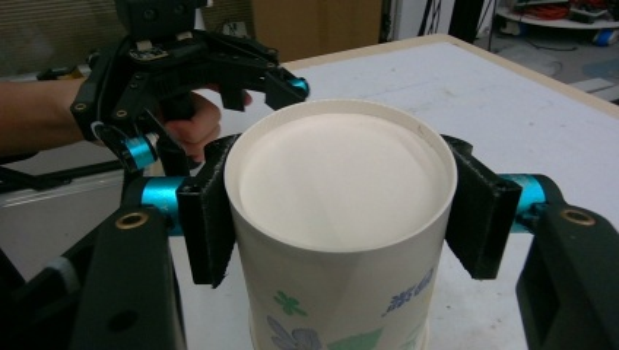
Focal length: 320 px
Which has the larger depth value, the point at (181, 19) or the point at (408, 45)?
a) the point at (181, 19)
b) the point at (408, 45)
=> b) the point at (408, 45)
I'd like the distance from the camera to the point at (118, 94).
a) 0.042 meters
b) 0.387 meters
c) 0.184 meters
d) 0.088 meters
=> c) 0.184 meters
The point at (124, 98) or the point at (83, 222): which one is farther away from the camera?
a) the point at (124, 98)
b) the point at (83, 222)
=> b) the point at (83, 222)
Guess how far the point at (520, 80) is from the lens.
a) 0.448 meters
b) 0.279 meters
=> a) 0.448 meters
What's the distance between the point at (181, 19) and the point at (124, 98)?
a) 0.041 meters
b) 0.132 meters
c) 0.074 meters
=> c) 0.074 meters
